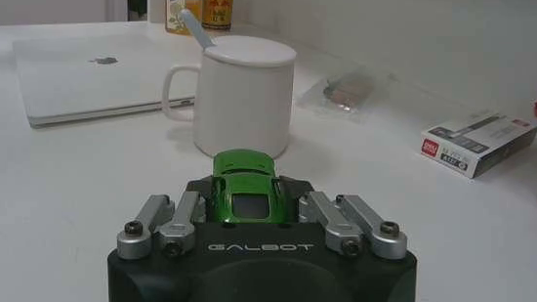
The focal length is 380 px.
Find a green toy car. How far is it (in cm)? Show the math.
Location: (243, 190)
Opposite edges: (213, 186), (278, 186)
Size in the image = 278 − 213 = 65 px
Physical size ≈ 3.3 cm
Distance from the camera = focal length × physical size ÷ size in the image = 380 × 3.3 ÷ 65 = 19.3 cm
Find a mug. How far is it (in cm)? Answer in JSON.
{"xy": [243, 96], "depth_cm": 31.7}
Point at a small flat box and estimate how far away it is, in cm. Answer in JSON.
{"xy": [477, 142], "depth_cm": 36.5}
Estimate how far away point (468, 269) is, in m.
0.244
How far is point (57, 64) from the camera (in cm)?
50.7
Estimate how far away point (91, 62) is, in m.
0.529
